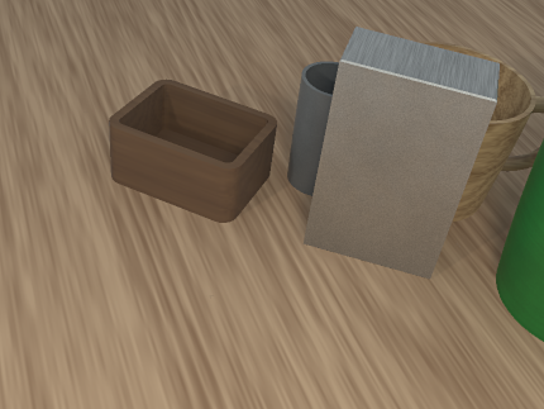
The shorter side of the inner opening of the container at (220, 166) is 53 mm.
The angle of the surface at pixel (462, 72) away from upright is 90°.
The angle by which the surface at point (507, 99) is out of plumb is 4°.
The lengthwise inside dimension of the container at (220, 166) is 71 mm.
